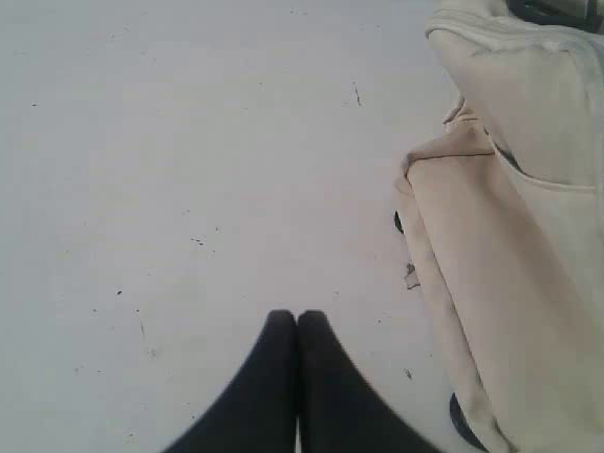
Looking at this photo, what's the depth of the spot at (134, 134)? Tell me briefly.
Looks like 40.3 cm.
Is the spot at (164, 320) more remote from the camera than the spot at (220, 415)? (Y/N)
Y
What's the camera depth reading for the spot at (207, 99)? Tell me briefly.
Estimated at 44.9 cm.
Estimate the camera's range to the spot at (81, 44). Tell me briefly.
Roughly 50.2 cm.
